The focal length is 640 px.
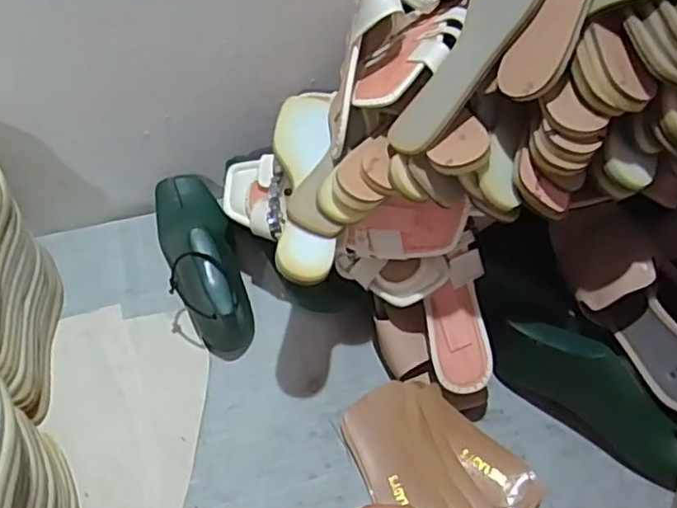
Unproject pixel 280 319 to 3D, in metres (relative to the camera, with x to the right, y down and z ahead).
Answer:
(-0.066, 0.074, 0.721)

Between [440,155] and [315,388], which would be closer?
[440,155]

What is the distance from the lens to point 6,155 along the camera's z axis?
69.8 cm

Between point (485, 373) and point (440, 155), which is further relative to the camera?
point (485, 373)

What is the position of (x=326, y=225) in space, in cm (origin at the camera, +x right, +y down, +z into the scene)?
(-1.1, -2.5, 57.2)

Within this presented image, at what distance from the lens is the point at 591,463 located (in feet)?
2.046

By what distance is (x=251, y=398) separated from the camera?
2.173ft

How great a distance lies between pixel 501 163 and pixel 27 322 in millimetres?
488

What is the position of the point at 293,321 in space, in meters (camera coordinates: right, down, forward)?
(-0.052, 0.076, 0.721)

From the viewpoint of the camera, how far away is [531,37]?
0.509 m

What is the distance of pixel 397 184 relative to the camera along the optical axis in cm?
55.3

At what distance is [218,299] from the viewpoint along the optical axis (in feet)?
2.147

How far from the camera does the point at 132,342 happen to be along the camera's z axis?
68.3 cm

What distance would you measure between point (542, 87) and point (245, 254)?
42.0cm

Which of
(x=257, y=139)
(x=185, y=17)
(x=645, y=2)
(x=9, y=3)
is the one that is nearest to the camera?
(x=645, y=2)

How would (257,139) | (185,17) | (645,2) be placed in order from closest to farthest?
(645,2) < (185,17) < (257,139)

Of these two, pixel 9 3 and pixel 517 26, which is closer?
pixel 517 26

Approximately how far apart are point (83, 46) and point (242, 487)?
18.15 inches

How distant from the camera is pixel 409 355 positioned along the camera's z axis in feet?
2.173

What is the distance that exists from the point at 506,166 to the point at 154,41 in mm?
376

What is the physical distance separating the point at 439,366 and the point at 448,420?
5.3 centimetres

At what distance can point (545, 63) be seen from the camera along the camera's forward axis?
0.497m

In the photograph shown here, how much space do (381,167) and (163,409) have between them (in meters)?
0.327
